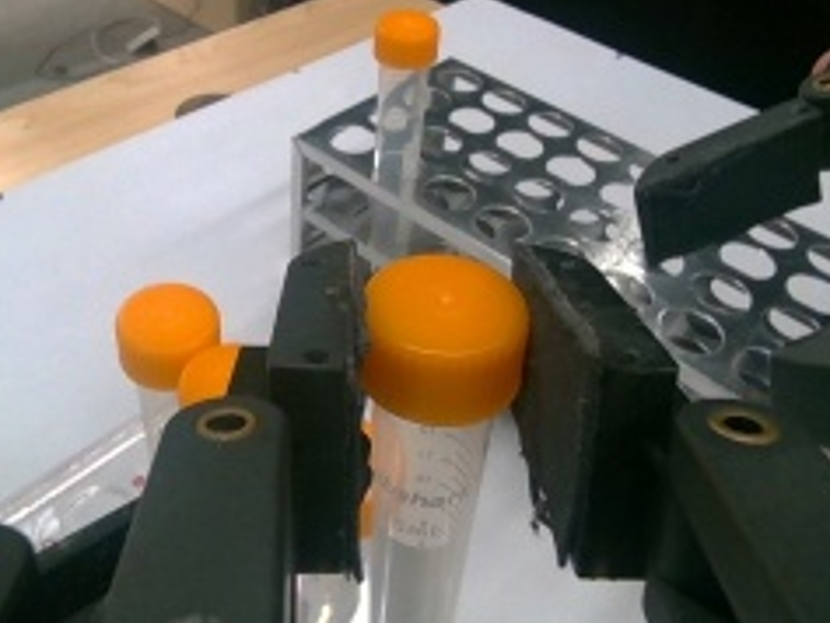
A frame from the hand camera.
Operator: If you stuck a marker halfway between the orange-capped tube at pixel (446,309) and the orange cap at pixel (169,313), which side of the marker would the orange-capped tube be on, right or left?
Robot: right
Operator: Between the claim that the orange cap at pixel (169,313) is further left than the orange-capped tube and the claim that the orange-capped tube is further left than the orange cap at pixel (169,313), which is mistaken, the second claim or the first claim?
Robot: the second claim
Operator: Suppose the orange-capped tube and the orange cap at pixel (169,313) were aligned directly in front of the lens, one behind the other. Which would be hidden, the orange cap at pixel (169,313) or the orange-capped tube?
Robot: the orange cap
